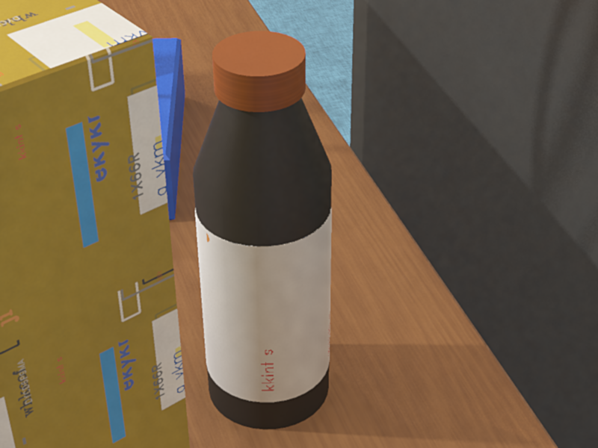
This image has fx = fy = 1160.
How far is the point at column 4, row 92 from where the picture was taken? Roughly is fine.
24 cm
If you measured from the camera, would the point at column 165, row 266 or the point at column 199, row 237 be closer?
the point at column 165, row 266
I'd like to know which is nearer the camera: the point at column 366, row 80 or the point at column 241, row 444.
the point at column 241, row 444
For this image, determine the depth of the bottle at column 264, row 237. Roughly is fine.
39 cm
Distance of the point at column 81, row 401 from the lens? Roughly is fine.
30 cm
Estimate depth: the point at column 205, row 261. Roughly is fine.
41 cm
